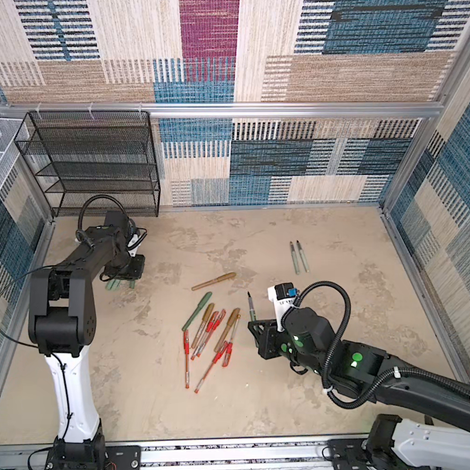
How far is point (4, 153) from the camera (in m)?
0.824
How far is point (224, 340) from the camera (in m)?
0.921
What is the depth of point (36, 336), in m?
0.564
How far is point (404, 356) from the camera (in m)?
0.892
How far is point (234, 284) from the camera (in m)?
1.038
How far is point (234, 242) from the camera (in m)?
1.131
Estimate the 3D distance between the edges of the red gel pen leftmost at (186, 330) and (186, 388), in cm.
14.5
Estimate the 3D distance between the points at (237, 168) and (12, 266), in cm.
75.0
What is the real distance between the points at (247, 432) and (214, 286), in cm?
38.8
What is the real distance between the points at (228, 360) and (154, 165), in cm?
60.0
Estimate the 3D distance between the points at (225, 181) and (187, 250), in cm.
26.8
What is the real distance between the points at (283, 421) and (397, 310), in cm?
45.2
